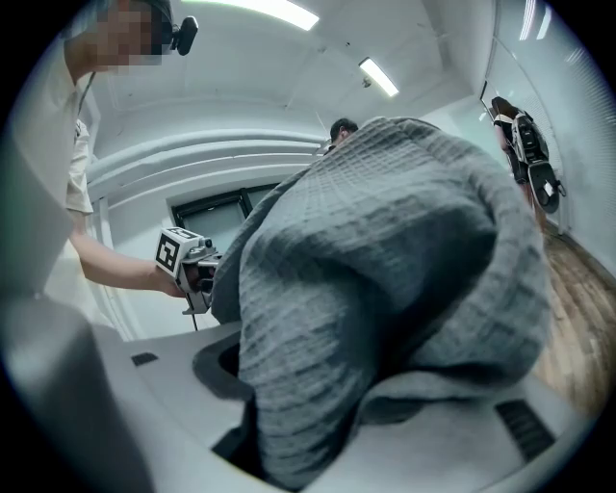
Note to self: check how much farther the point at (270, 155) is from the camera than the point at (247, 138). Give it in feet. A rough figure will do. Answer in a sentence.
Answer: Subtracting the depth of the point at (247, 138) from that of the point at (270, 155) gives 2 feet.
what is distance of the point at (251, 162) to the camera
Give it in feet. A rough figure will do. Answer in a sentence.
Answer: As far as I can tell, the point at (251, 162) is 5 feet from the camera.
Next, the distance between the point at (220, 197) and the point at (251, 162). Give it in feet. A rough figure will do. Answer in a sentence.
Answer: The distance of the point at (220, 197) from the point at (251, 162) is about 2 feet.
